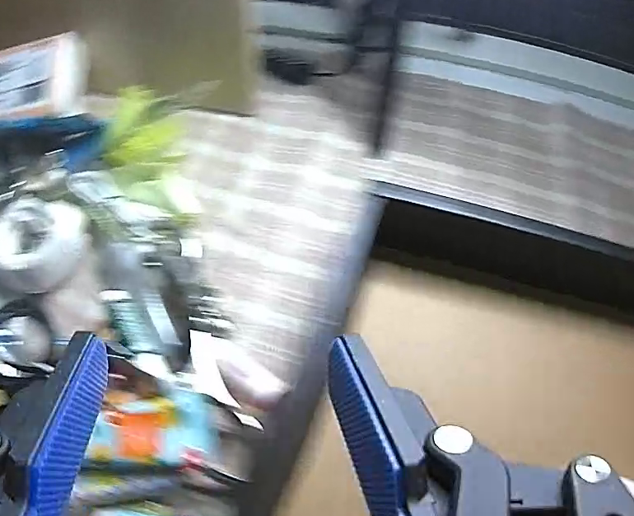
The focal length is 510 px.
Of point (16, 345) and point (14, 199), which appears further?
point (14, 199)

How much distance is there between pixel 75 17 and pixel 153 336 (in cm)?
30.8

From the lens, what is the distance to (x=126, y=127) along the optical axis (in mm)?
354

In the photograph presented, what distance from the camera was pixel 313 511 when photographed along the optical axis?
9.42 inches

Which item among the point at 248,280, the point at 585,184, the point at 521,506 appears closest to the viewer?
the point at 521,506

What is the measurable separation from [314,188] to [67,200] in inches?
7.18

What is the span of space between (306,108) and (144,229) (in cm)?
17.7

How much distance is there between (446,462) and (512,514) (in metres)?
0.02

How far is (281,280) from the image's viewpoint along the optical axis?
32.2cm

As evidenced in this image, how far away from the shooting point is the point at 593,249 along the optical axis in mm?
276

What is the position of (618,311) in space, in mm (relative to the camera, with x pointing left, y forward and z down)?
(-207, 300, 39)

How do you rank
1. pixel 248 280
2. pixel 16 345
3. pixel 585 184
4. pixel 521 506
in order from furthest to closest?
pixel 585 184 > pixel 248 280 > pixel 16 345 > pixel 521 506

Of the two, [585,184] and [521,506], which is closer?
[521,506]

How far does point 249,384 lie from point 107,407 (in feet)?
0.25

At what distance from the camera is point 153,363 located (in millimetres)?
268

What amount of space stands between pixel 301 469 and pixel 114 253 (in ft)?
0.62

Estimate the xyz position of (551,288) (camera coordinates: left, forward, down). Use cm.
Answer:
(-15.5, 30.9, 2.2)

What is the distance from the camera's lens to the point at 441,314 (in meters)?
0.30

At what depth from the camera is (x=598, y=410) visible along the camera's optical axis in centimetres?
26.4

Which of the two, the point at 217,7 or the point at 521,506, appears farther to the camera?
the point at 217,7

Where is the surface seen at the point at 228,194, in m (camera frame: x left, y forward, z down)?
(0.064, 0.363, -0.046)

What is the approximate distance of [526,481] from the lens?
0.263 feet

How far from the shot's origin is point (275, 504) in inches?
8.97
